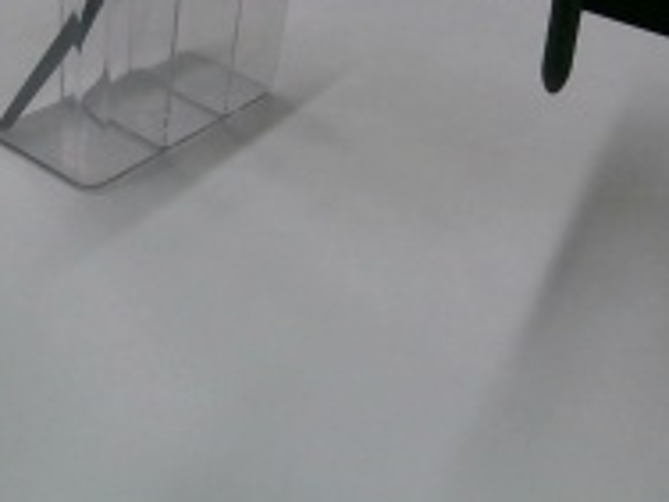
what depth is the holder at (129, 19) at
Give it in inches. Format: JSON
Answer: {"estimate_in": 10.1}
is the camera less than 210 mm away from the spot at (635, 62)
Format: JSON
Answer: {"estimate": false}
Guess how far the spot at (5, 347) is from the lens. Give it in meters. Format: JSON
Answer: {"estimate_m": 0.219}
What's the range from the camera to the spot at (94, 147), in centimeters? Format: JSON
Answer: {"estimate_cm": 27.5}
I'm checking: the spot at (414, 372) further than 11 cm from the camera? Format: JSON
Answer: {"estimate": true}
